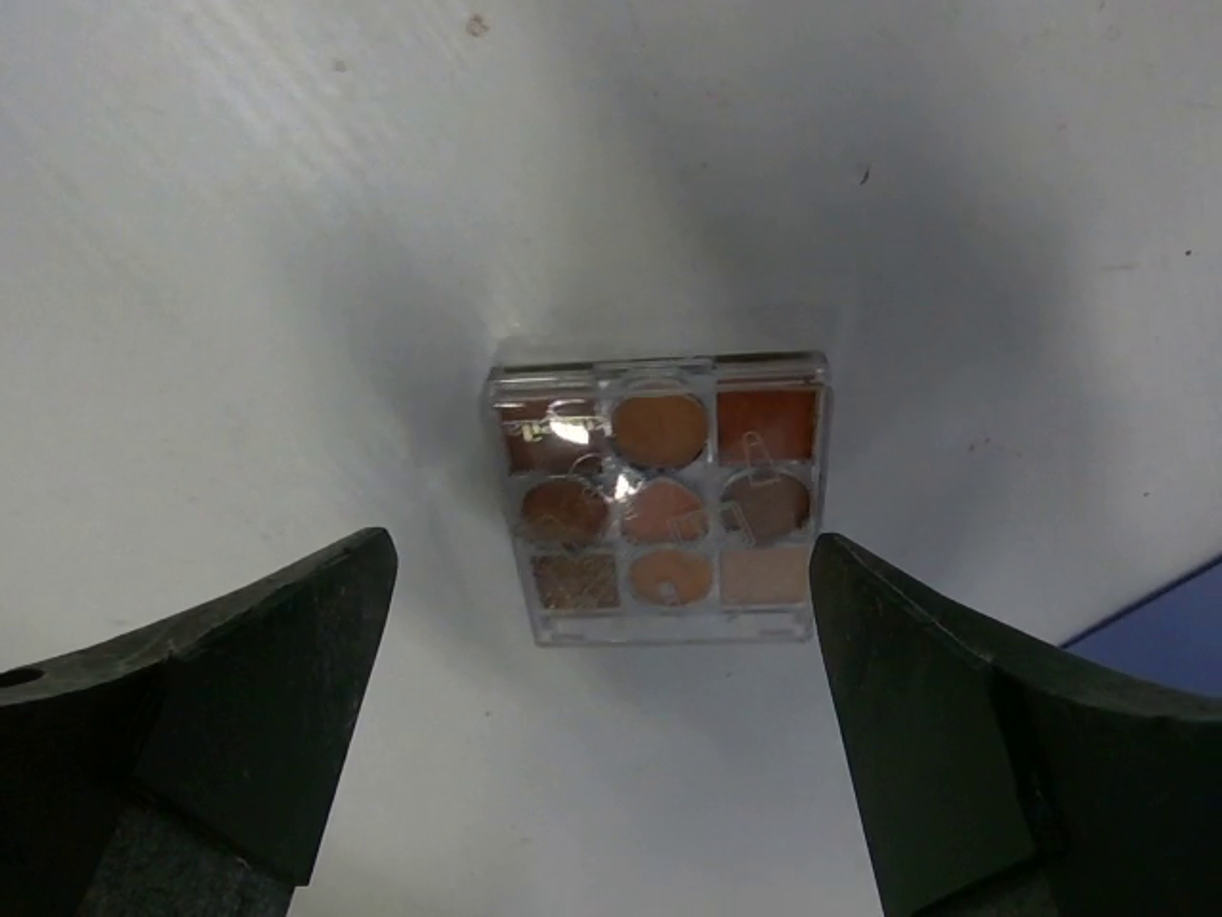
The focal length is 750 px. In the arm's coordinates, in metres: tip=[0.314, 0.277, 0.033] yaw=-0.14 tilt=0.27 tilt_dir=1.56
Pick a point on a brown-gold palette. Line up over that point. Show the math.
Brown-gold palette: pixel (663, 478)
Spot straight below the gripper: (603, 506)
Offset right in the picture ≈ 0.013 m
Offset up in the picture ≈ 0.008 m
Picture right, in the arm's axes = (cos(yaw), sin(yaw)) = (cos(-0.14), sin(-0.14)) = (0.990, -0.140)
Picture up, in the arm's axes = (-sin(yaw), cos(yaw)) = (0.140, 0.990)
Move = offset right × picture right + offset up × picture up = 0.013 × (0.990, -0.140) + 0.008 × (0.140, 0.990) = (0.014, 0.006) m
New position = tip + move = (0.314, 0.277) + (0.014, 0.006) = (0.328, 0.283) m
Length of the move = √(0.014² + 0.006²) = 0.015 m
Already lined up (within 0.02 m)? 0.015 < 0.02, so yes
